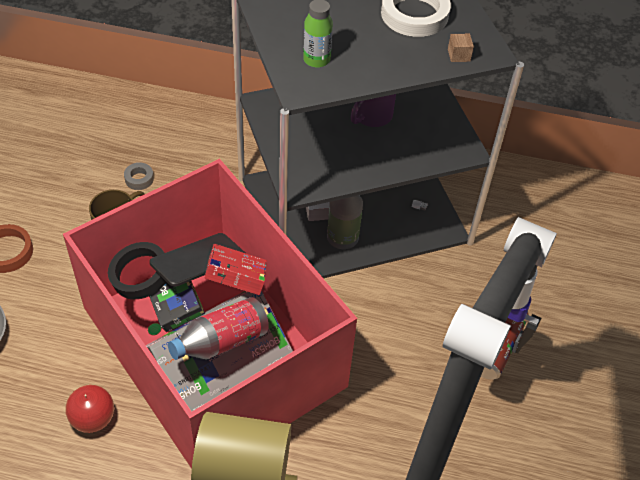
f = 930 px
<question>How far back is point <110, 98> relative to the box at <176, 305>, as seen by the camera, in metres? Answer in a sentence.</question>
<answer>Relative to the camera, point <110, 98> is deeper than the box at <176, 305> by 0.48 meters.</answer>
<question>What's the camera's distance to point <353, 333>, in metres? Tell me briefly.</question>
<answer>In camera coordinates, point <353, 333> has a depth of 1.48 meters.</answer>
<question>How much distance separates the camera from point <262, 271>, in metres? Answer in a sentence.</question>
<answer>Relative to the camera, point <262, 271> sits at a depth of 1.54 meters.</answer>
<question>What's the distance from my viewpoint to the bottle at <344, 222>, in metres? Answer in a sentence.</question>
<answer>Along the camera's viewing axis, the bottle at <344, 222> is 1.72 meters out.</answer>
<question>Does point <361, 326> lie beyond 4 meters of the camera?</question>
<answer>Nope</answer>
<question>Find the depth of point <304, 211>. Give it in metres. Answer in a sentence.</question>
<answer>As far as I can tell, point <304, 211> is 1.84 meters from the camera.</answer>
<question>Need depth of point <441, 205> from the camera. Give it in metres. Tell me briefly.</question>
<answer>The range from the camera to point <441, 205> is 1.87 meters.</answer>
